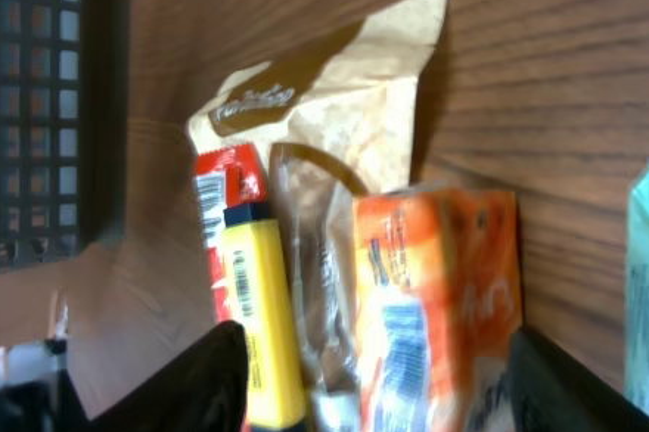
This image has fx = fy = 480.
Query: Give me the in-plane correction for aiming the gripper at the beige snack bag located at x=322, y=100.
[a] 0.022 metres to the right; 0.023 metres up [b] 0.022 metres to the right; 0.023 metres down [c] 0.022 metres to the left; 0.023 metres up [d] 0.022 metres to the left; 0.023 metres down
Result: c
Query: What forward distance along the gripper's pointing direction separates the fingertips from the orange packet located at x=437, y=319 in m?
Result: 0.015 metres
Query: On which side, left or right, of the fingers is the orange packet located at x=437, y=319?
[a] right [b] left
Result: a
